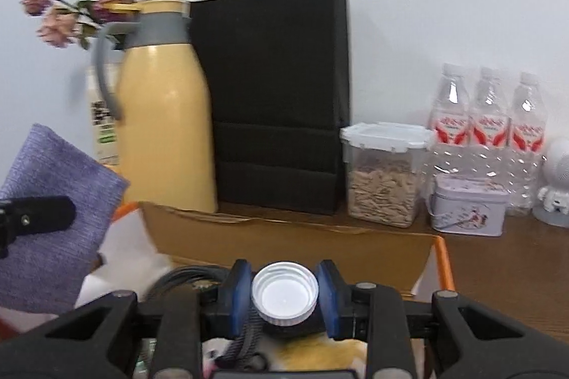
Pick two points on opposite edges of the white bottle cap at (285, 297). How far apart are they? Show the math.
Actual size ≈ 2.6 cm
Opposite edges: (285, 261), (285, 328)
Apparent size = 328 − 261 = 67 px
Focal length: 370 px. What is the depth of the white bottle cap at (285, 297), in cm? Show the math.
Distance from the camera = focal length × actual size / apparent size = 370 × 2.6 / 67 = 14.4 cm
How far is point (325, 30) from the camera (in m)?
0.474
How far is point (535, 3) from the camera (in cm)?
44.8
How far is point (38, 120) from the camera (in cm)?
90.5
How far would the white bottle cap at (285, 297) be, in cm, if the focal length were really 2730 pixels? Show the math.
Distance from the camera = focal length × actual size / apparent size = 2730 × 2.6 / 67 = 105.9 cm
